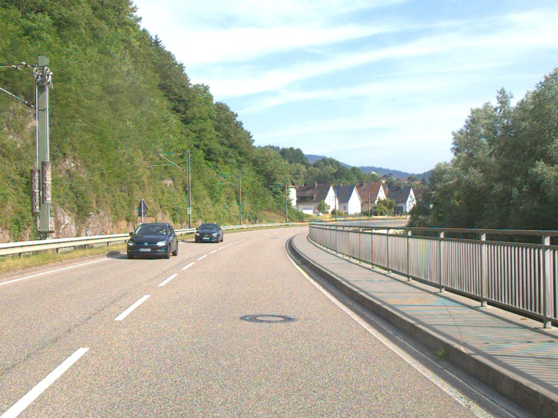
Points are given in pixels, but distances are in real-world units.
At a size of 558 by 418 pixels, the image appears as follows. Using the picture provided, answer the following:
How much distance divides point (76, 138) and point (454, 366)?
1999 inches

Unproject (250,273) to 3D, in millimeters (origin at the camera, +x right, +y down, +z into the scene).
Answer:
(-876, 1875, 20644)

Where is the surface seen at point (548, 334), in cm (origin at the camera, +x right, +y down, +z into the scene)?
(328, 146, 846)

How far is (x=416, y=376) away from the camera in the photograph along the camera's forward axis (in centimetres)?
696

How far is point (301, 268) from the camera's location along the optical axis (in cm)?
2291

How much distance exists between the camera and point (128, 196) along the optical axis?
67445 millimetres

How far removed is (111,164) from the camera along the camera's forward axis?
6072 cm

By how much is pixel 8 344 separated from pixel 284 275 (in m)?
12.5

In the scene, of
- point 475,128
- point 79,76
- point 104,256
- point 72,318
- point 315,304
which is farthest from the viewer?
point 475,128

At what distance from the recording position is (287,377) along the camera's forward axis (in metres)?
6.85

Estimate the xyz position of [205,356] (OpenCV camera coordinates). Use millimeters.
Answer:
(-849, 1630, 7793)

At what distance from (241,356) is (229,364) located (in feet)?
1.54

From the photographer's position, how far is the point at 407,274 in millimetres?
16125

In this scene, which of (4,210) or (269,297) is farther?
(4,210)

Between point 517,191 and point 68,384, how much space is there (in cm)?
5477

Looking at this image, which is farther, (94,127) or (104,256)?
(94,127)

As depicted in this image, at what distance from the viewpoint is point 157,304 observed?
1245 centimetres

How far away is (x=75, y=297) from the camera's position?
1324cm

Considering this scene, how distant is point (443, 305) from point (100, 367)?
633 centimetres

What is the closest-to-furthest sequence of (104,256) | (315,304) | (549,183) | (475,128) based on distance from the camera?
(315,304) < (104,256) < (549,183) < (475,128)

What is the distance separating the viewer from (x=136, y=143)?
7576 centimetres

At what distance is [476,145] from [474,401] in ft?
206
